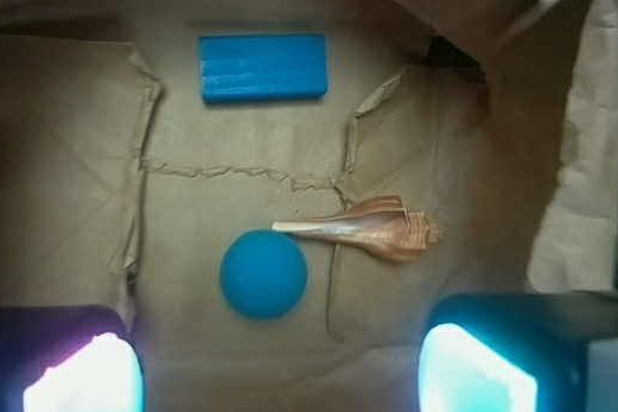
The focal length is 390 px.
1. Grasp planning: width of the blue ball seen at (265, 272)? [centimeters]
Approximately 3.8 cm.
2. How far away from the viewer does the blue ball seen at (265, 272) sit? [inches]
Approximately 6.6 in.
